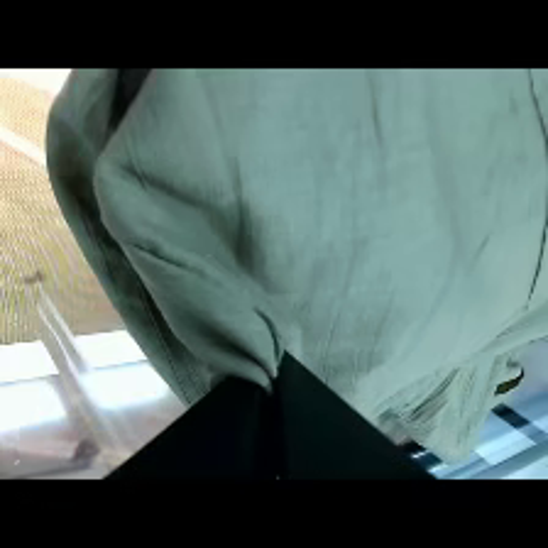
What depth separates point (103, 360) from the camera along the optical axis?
0.191 m

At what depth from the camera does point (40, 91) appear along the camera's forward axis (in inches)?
5.83

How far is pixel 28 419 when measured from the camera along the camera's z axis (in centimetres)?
18.7

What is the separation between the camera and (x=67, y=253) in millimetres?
169

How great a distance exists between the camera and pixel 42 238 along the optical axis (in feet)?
0.538

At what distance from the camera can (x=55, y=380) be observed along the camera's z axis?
185 millimetres

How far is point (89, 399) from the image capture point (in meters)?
0.195

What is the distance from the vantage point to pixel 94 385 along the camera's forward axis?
0.193 m
